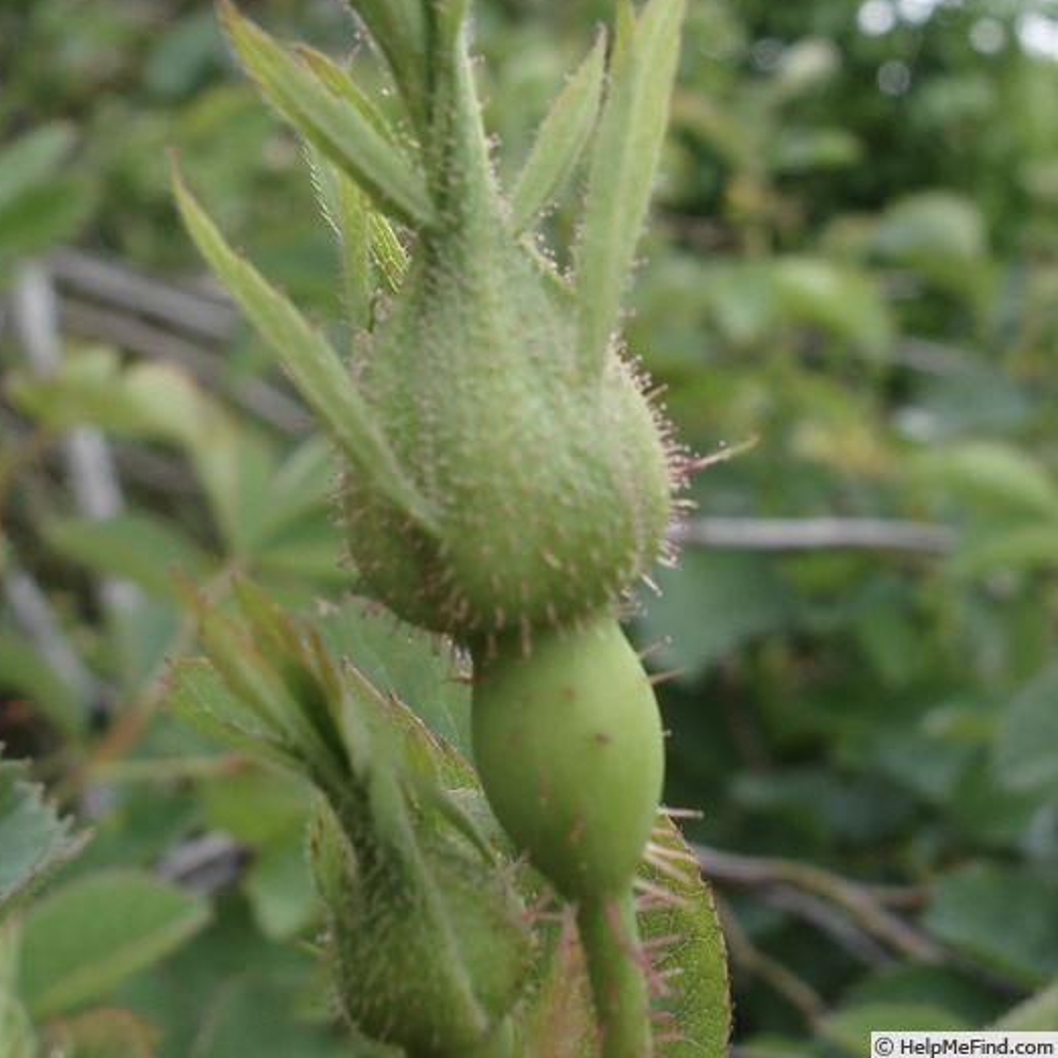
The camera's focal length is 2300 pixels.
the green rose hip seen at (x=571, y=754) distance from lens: 98 millimeters
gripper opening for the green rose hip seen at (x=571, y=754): 8 millimeters
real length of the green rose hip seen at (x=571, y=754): 11 millimeters
